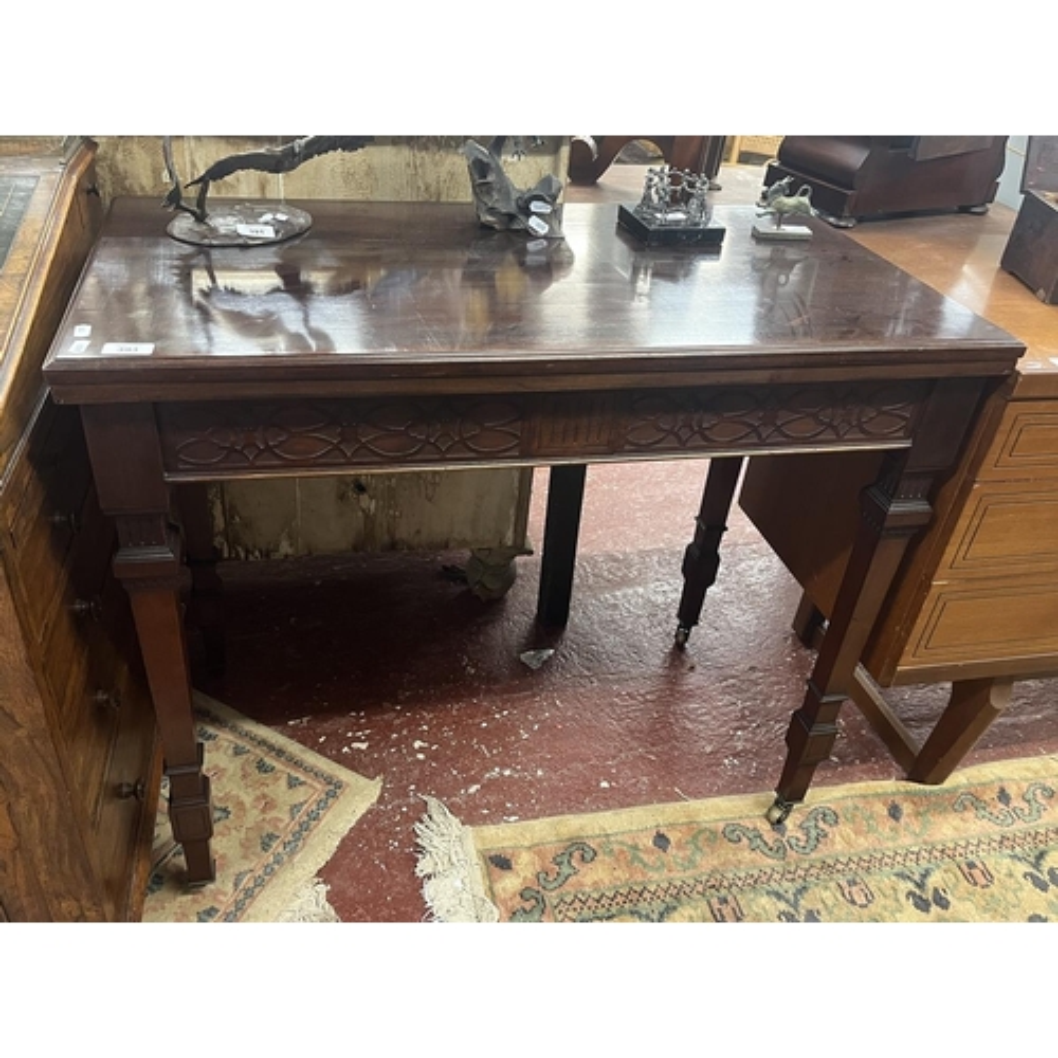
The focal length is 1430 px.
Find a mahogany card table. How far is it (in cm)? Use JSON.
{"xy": [511, 392], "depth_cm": 139.1}
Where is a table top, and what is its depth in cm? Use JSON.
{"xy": [494, 307], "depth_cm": 144.5}
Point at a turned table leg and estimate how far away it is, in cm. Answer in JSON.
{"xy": [155, 608], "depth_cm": 145.1}
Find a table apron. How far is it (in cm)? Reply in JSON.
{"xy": [530, 430], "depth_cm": 142.4}
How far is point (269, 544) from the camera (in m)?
2.13
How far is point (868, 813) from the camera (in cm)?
190.6
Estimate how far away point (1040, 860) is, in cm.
185.5
